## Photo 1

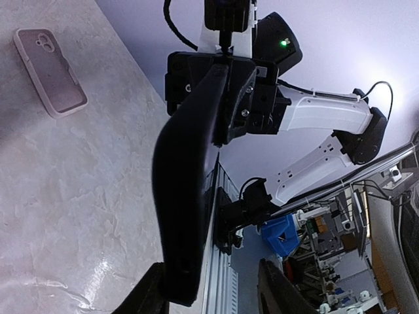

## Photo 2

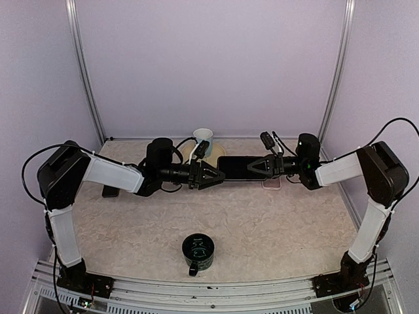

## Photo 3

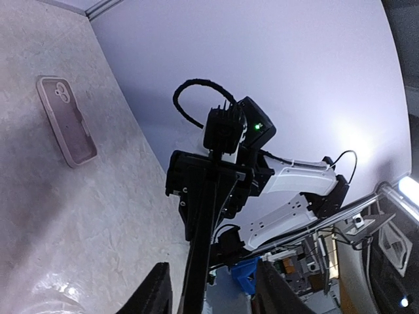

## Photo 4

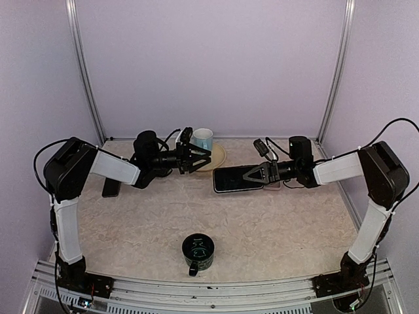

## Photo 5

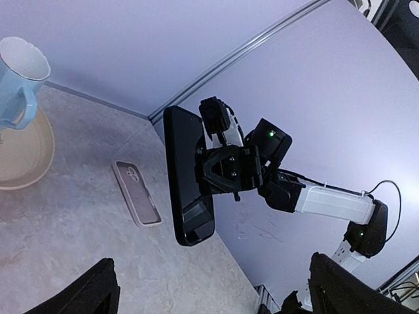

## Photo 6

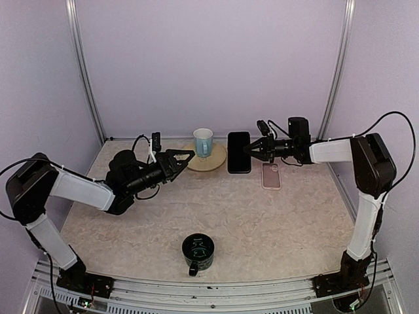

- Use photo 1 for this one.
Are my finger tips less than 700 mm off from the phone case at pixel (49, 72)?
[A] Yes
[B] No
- A
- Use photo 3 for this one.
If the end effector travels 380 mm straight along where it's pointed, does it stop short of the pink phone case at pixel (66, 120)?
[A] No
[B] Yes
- A
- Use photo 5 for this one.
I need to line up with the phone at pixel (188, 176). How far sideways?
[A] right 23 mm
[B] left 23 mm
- B
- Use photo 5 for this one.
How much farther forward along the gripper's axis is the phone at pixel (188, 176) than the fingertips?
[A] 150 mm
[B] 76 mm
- A
